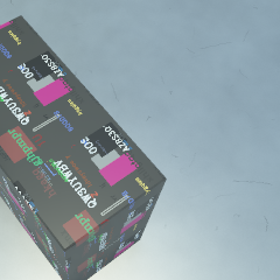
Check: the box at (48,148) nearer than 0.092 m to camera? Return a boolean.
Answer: False
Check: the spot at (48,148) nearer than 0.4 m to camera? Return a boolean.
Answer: True
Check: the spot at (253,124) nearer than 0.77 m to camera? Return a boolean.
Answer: True
